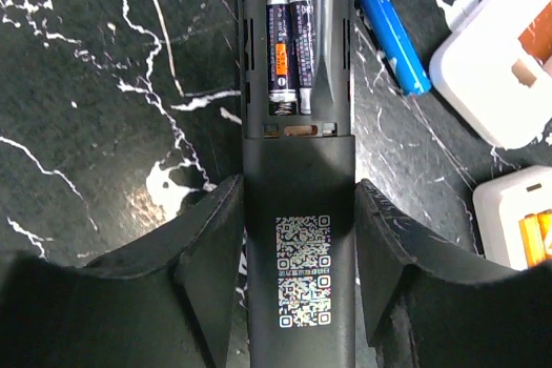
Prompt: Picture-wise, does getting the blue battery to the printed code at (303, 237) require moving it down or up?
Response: down

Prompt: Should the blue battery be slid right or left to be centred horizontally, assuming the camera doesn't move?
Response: left

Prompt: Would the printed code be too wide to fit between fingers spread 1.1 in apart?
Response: No

